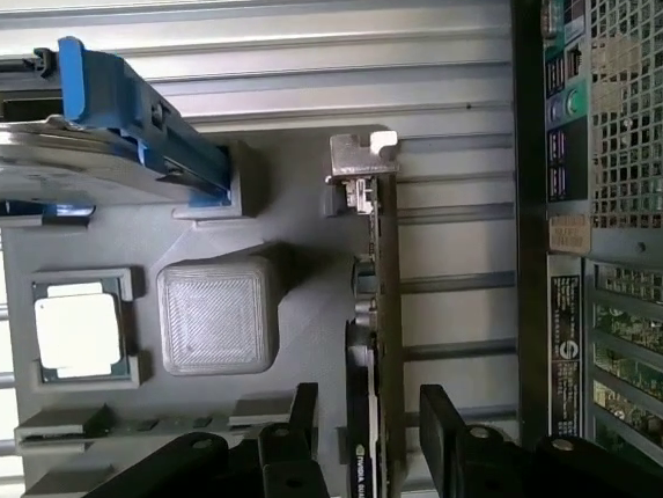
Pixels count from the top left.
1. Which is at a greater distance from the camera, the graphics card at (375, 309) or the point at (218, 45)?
point at (218, 45)
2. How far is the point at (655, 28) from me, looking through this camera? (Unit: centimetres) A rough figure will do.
16
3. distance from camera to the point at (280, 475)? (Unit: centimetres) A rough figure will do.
9
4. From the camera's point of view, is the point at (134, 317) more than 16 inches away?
No.
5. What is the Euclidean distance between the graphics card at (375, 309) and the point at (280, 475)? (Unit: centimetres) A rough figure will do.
10
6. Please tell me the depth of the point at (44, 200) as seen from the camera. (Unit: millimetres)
216
